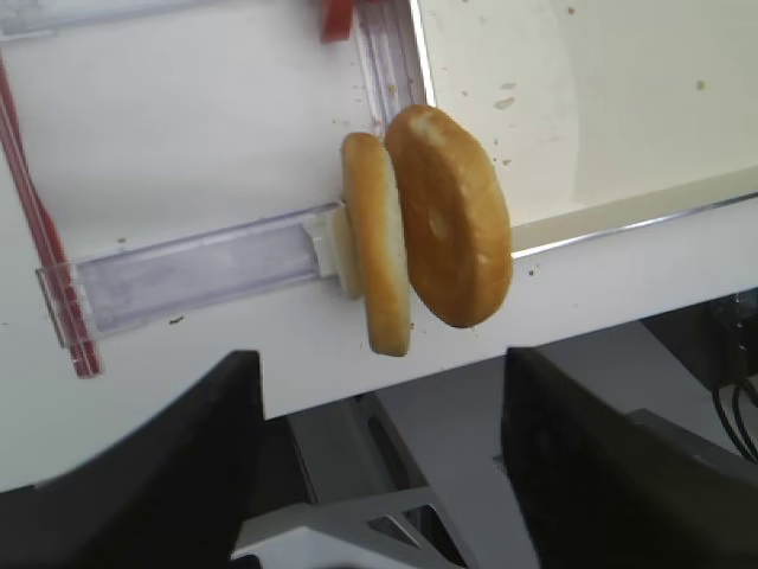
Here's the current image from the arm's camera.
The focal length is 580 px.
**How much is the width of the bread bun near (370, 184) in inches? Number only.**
0.7

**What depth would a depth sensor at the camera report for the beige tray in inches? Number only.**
12.0

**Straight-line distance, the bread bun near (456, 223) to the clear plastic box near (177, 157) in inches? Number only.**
5.5

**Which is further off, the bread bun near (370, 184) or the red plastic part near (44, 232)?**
red plastic part

